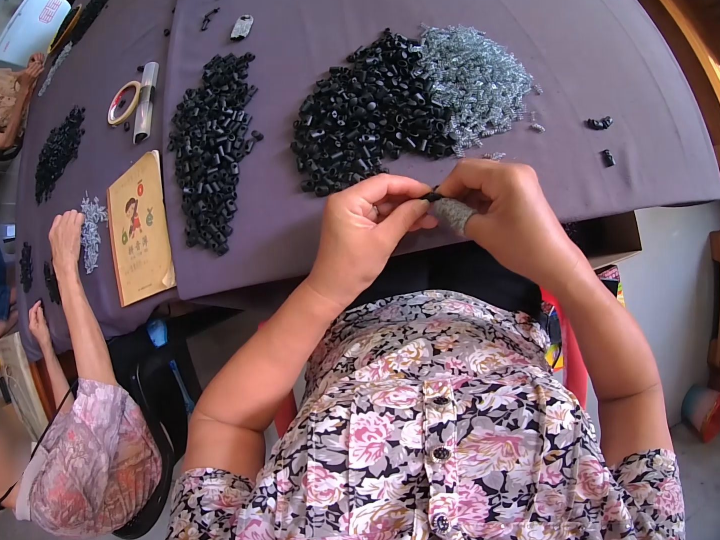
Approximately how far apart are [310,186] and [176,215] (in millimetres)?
191

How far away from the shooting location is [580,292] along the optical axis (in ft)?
0.641

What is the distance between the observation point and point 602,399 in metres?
0.239

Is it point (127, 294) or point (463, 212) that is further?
point (127, 294)

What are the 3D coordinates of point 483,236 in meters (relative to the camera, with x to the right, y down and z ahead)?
(0.094, -0.027, 0.221)

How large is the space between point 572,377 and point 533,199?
10.97 inches

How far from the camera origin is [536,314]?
0.379 metres

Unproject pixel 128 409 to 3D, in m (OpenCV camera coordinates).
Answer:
(-0.500, 0.287, 0.469)

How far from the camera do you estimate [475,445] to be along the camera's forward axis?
0.542 ft

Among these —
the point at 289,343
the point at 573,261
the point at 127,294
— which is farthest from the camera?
the point at 127,294

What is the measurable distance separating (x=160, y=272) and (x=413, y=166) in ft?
1.171

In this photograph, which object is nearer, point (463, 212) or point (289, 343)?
point (463, 212)

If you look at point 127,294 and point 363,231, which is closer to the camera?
point 363,231

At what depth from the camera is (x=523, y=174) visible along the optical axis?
0.638 feet

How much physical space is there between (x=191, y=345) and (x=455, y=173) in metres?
0.721

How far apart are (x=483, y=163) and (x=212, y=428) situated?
340mm

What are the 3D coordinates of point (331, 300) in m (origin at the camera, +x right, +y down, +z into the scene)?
(-0.023, 0.025, 0.255)

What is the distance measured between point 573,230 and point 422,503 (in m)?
0.920

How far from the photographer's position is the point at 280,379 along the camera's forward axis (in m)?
0.278

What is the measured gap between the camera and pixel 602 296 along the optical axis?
197 mm

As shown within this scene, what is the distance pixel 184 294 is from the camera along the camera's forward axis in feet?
1.150

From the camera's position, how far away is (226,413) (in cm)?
26.3

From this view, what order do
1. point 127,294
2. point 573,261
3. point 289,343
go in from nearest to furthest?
point 573,261
point 289,343
point 127,294
